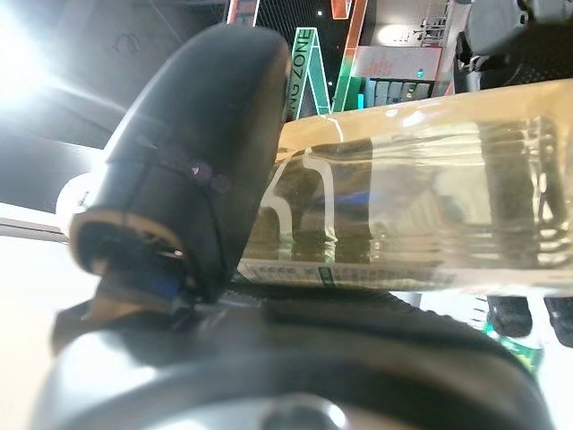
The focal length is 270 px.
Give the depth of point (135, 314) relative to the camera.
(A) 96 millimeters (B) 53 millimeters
B
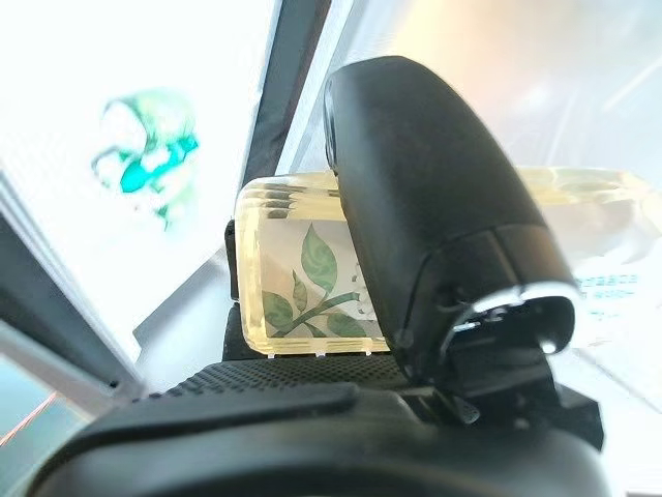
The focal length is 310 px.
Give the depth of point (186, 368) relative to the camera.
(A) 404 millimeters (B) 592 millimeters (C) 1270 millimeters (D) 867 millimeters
B
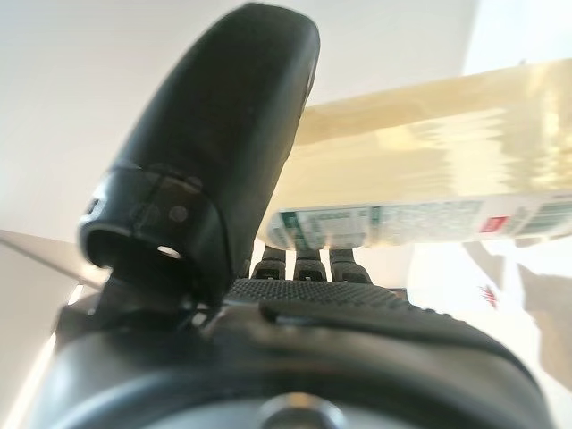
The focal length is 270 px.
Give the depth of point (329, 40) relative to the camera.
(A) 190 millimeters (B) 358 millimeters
A
